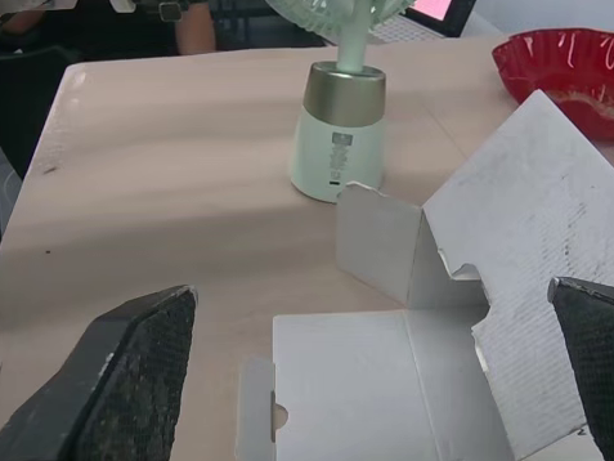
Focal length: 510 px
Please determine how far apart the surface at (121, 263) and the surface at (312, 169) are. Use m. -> 0.154 m
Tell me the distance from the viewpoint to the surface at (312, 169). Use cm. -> 38.7 cm
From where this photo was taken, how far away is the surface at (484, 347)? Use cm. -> 18.7 cm
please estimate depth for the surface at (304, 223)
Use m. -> 0.387 m
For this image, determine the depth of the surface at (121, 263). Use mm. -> 358 mm
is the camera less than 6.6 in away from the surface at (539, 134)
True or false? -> false
